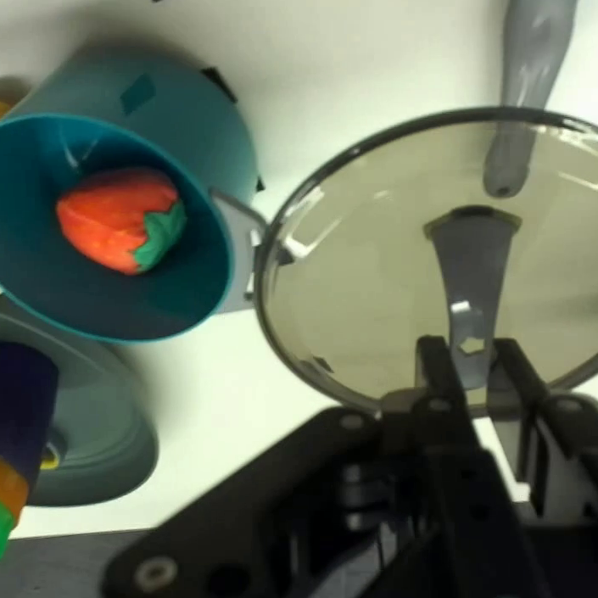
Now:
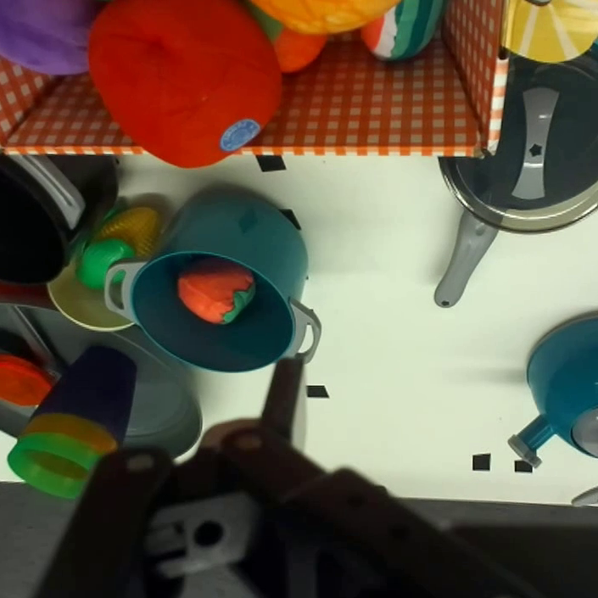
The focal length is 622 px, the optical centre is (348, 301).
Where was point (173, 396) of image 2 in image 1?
[119, 407]
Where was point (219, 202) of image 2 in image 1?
[94, 64]
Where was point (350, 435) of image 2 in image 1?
hidden
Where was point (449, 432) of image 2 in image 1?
hidden
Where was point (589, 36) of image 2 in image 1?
out of view
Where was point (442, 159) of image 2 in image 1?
out of view
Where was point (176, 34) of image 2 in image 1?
out of view
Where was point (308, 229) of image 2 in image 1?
[248, 100]
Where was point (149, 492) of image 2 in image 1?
on the gripper
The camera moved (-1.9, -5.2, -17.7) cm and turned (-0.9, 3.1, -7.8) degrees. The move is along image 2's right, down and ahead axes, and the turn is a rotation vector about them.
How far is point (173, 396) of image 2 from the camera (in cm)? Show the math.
Match in image 1: (119, 407)
Lens distortion: small
Without the rotation = (119, 407) rotated by (0.9, -3.1, 7.8) degrees = (69, 364)
Parallax in x = 69 - 173 = -104 px
Pixels from centre = 69 - 348 = -279 px
Depth = (focal length · move right - pixels from centre · move ahead) / parallax = (622 · (-1.9) - (-279) · (-17.7)) / (-104) = (-1181.8 - 4938.3) / (-104) = -6120.1 / (-104) = 58.8 cm
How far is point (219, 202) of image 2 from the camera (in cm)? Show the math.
Match in image 1: (94, 64)
Lens distortion: small
Without the rotation = (94, 64) rotated by (0.9, -3.1, 7.8) degrees = (89, 12)
Parallax in y = 12 - 202 = -190 px
Pixels from centre = 12 - 301 = -289 px
Depth = (focal length · move down - pixels from centre · move ahead) / parallax = (622 · (-5.2) - (-289) · (-17.7)) / (-190) = (-3234.4 - 5115.3) / (-190) = -8349.7 / (-190) = 43.9 cm
